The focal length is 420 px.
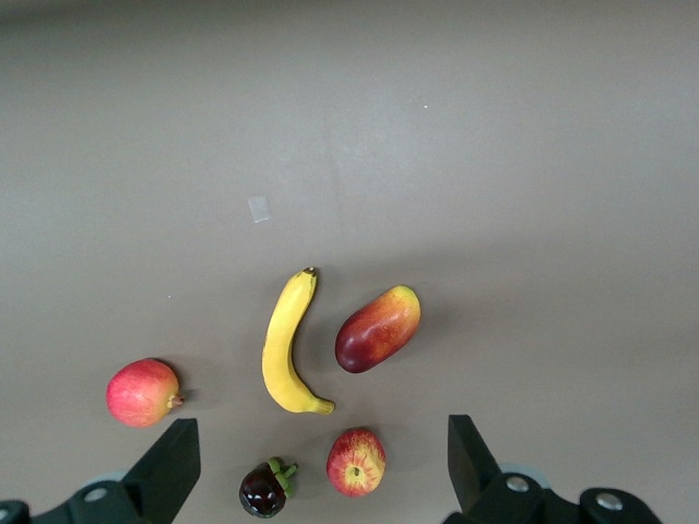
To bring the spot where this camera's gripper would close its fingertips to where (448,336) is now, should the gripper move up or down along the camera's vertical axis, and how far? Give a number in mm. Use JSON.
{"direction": "down", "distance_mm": 26}

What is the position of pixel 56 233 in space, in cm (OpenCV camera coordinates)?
(-37.0, -4.2, 52.3)

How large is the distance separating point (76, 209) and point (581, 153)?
0.612 m

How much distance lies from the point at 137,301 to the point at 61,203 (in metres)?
0.150

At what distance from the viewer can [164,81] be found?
490 mm

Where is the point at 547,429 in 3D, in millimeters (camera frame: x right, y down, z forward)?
(256, 214, 551)

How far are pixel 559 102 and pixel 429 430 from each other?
17.10 inches

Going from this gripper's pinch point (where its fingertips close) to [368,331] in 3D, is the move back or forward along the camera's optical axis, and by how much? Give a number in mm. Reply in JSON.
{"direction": "forward", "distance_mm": 315}

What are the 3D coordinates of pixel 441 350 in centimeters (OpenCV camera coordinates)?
(11.3, 10.7, 53.8)

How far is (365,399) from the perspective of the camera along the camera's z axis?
1.809ft

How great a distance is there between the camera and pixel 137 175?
0.509 metres

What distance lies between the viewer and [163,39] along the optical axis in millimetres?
483

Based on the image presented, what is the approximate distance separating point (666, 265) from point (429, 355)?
30.9 centimetres

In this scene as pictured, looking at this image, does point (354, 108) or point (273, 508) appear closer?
point (354, 108)

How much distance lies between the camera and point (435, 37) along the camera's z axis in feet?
1.561

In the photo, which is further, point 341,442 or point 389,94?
point 341,442

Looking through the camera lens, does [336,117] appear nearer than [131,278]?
Yes

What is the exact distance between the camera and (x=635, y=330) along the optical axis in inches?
20.72

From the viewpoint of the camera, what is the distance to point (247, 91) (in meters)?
0.490

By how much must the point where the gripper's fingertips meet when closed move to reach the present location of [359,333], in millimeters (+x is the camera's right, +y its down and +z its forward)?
(18, 14, 317)

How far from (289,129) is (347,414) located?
366mm

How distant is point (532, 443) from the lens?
0.555 meters

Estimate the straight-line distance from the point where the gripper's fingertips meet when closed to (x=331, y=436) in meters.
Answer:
0.430

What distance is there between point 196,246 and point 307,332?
17.5 cm

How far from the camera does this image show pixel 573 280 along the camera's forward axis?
0.518 m
